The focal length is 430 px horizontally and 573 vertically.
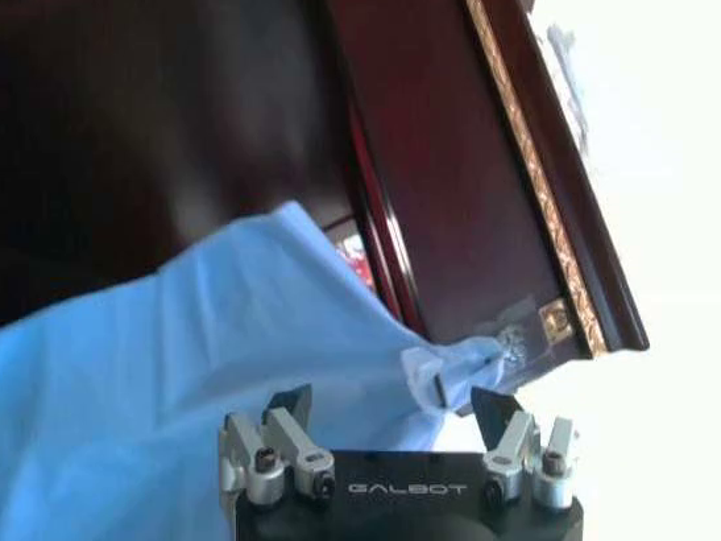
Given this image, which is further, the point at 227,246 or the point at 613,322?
the point at 227,246

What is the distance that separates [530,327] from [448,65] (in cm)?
19.4

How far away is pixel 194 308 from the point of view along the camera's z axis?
0.39m

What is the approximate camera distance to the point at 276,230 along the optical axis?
0.38m

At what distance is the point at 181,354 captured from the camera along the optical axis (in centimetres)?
38.1

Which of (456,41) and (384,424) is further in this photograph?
(456,41)

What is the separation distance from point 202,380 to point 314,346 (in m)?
0.10

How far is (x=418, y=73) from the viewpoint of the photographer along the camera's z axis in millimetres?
396

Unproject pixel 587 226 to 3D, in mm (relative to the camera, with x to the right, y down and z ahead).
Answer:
(189, -28, 351)

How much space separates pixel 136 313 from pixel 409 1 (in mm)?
339

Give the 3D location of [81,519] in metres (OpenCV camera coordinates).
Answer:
(-0.231, 0.154, 0.362)

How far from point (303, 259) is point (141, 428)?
0.567 feet

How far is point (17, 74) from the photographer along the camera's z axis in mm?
429

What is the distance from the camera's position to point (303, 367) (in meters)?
0.37

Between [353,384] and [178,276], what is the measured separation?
0.18m

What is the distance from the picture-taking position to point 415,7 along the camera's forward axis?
1.335ft

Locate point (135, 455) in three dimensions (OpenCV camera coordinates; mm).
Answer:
(-186, 115, 360)

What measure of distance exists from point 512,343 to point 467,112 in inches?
6.33

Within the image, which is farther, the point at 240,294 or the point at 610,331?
the point at 240,294

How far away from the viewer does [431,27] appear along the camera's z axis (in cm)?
40.4

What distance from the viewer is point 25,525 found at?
0.36 meters
